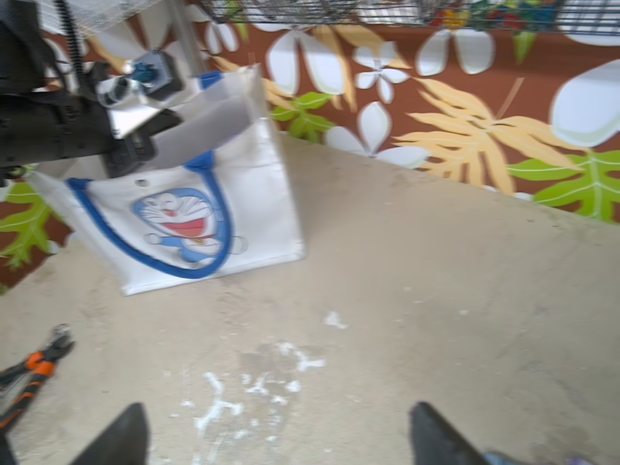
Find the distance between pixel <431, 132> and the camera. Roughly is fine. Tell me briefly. The camera is 23 inches from pixel <431, 132>.
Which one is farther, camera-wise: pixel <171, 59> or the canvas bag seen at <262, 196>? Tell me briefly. That would be the canvas bag seen at <262, 196>.
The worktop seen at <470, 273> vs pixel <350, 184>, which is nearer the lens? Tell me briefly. The worktop seen at <470, 273> is nearer.
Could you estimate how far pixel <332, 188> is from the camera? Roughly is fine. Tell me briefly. 25 inches.
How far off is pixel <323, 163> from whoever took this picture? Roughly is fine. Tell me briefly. That's 27 inches.
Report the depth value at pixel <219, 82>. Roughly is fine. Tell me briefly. The depth is 19 inches.
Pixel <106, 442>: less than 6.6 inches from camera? yes
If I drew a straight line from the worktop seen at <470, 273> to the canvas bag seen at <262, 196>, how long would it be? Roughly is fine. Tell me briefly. My estimate is 12 inches.
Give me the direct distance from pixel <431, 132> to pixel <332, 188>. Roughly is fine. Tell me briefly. 7 inches
